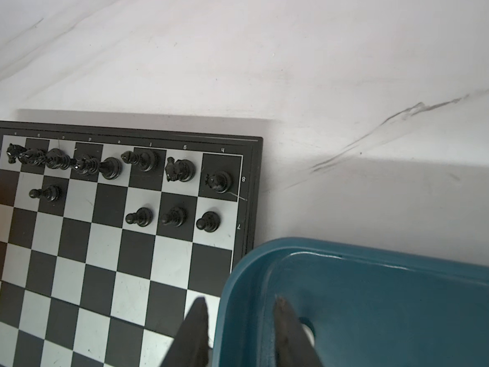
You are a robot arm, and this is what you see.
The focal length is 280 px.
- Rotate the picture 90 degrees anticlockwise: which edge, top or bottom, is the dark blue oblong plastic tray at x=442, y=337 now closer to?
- top
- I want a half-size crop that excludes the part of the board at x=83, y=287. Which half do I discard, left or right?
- left
